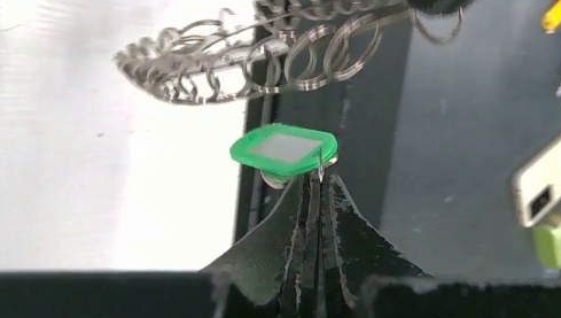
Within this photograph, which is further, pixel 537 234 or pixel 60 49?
pixel 537 234

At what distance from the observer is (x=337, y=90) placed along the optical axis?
0.409 metres

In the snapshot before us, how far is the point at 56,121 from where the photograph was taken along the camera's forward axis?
12.17 inches

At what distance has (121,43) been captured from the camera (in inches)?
12.41

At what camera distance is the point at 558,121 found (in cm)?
59.7

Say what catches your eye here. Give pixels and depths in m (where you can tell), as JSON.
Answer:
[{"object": "phone", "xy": [554, 175], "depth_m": 0.603}, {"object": "key", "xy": [285, 149], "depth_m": 0.158}, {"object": "keyring", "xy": [258, 54]}]

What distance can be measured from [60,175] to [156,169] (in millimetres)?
59

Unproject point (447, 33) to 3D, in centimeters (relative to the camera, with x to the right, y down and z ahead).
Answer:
(16.1, -12.0, 45.9)

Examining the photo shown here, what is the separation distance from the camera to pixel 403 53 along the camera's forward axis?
436 millimetres

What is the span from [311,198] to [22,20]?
0.787 feet

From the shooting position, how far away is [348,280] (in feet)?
0.238

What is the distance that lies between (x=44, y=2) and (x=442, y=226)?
420mm

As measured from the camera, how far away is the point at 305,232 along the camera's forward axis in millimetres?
100

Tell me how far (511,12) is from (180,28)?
0.363 metres

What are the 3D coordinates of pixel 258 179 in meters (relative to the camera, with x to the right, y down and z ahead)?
(-0.016, 0.016, 0.394)

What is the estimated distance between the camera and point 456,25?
45.5 cm

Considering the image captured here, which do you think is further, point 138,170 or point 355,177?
point 355,177

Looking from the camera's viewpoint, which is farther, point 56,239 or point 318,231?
point 56,239
